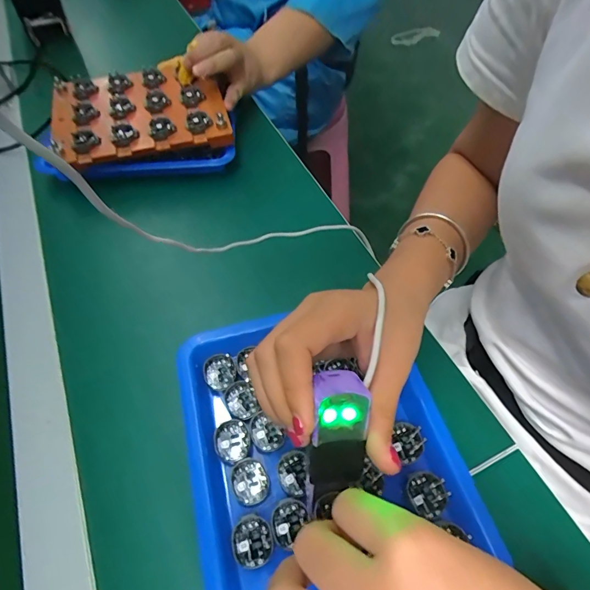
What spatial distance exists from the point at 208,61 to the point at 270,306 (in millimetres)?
272

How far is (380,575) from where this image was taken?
0.126 metres

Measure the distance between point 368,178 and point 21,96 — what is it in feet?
5.326

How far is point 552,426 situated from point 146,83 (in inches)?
20.67

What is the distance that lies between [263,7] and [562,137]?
2.330 feet

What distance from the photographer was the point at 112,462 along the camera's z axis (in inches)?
11.81

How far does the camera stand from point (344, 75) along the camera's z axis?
935 mm

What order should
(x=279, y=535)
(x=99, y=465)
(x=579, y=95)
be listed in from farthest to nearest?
(x=99, y=465) → (x=279, y=535) → (x=579, y=95)

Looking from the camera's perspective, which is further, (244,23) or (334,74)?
(334,74)

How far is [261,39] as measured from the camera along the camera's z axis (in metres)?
0.503

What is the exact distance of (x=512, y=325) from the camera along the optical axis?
11.28 inches

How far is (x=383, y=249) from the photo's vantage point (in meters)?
1.468

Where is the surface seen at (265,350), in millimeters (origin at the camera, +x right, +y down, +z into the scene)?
(-15, 27, 198)

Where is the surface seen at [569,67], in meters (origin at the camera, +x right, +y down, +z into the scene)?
(0.131, -0.108, 0.191)

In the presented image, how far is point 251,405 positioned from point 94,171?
299mm

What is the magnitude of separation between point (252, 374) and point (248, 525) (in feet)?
0.372

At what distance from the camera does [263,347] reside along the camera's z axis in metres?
0.199

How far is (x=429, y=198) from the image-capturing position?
343 mm

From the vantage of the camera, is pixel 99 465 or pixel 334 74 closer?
pixel 99 465

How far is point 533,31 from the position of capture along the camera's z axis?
224 millimetres

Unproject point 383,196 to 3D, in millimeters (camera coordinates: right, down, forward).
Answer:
(332, -369, 1504)

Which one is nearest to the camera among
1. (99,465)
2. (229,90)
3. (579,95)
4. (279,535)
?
(579,95)

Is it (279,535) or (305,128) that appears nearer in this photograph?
(279,535)
